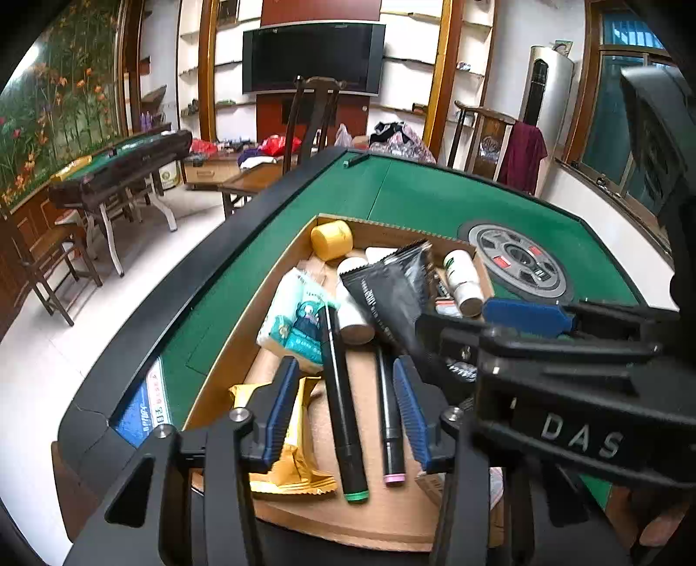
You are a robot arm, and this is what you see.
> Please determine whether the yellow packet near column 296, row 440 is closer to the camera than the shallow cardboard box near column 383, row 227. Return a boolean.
true
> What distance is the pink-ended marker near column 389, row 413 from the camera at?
17.0 cm
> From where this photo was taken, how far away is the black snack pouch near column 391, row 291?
18.7 cm
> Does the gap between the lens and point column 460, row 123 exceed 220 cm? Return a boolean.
false
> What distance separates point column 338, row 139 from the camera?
182.3 cm
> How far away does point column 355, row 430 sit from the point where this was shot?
15.7 cm
